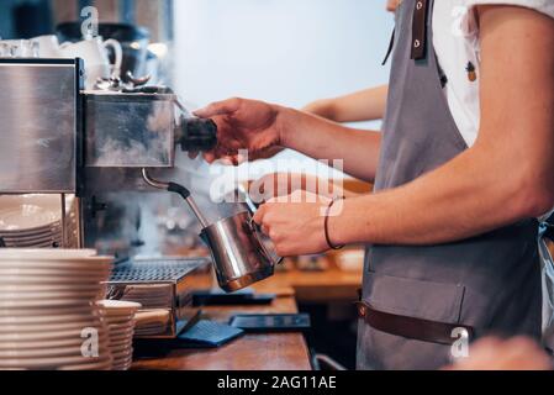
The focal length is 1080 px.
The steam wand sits 164 cm from the camera.
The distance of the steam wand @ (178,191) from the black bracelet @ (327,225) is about 25 cm.
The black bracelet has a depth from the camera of 153 cm.
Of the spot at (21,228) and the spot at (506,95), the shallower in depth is the spot at (506,95).
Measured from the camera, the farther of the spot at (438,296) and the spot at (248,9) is the spot at (248,9).
